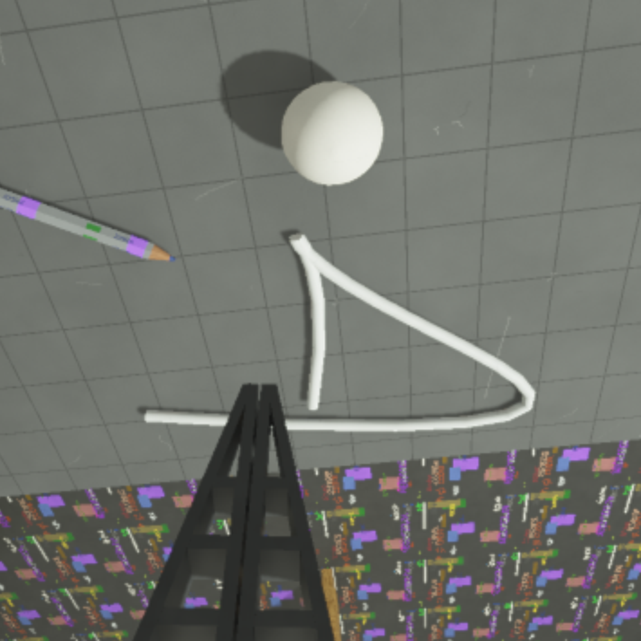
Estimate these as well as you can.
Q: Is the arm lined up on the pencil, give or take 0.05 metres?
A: no
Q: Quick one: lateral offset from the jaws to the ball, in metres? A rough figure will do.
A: right by 0.02
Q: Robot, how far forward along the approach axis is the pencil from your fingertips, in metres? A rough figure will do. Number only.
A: 0.12
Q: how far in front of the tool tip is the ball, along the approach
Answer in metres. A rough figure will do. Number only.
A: 0.09
